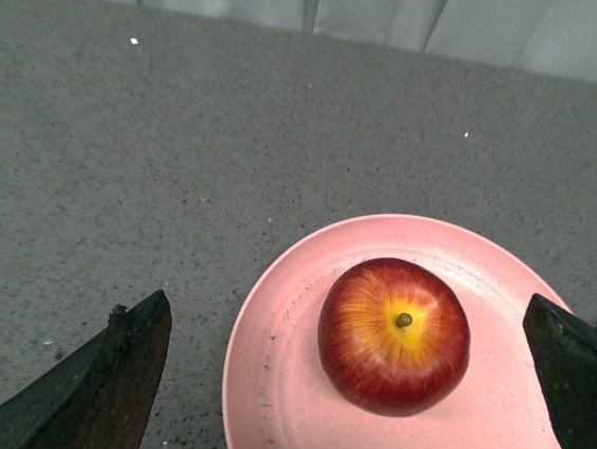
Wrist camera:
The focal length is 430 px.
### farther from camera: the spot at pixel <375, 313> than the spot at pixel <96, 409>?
yes

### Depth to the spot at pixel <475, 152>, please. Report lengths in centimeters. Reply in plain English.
I'd say 38.5 cm.

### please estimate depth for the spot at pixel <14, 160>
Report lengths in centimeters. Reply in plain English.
Looks like 33.2 cm.

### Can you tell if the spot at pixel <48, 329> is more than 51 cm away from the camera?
no

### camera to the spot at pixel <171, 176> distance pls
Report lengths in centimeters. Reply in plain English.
Close to 33.6 cm.

